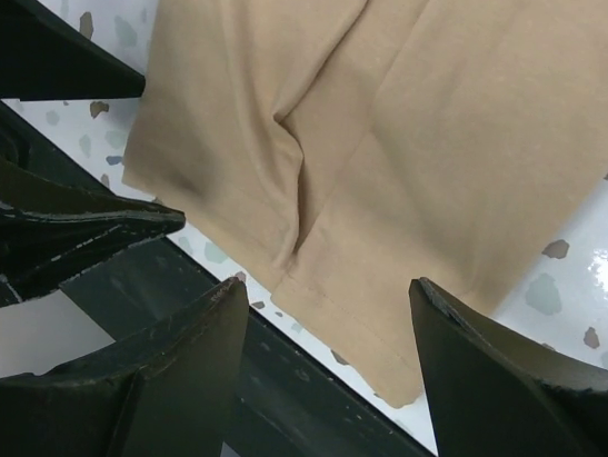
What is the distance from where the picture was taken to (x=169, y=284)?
0.302 metres

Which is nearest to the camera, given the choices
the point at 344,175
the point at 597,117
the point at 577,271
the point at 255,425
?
the point at 597,117

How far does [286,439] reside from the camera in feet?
0.947

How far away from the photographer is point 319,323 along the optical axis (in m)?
0.248

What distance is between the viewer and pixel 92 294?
1.123 ft

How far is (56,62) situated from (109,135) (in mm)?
70

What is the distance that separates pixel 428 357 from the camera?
0.402 ft

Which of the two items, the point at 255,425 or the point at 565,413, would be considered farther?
the point at 255,425

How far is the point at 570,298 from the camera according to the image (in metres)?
0.184

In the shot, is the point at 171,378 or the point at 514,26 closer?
the point at 171,378

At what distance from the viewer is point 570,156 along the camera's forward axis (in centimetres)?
16.6

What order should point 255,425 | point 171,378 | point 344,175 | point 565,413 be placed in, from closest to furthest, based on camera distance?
point 565,413, point 171,378, point 344,175, point 255,425

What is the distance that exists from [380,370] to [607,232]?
0.134 meters

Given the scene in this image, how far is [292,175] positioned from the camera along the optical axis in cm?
22.8

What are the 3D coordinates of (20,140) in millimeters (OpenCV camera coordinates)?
(-209, -65, 334)

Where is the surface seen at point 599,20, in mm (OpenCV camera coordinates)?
(105, -74, 149)

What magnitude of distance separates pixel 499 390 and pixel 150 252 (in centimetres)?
27.0

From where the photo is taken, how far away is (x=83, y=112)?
0.299m

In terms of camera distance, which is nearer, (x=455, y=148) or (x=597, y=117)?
(x=597, y=117)

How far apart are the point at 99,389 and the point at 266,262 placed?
0.638ft

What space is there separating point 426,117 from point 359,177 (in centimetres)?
4.2

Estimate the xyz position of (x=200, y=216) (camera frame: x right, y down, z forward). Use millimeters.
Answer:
(-62, -7, 269)

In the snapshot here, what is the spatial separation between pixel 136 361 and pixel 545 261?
0.173m
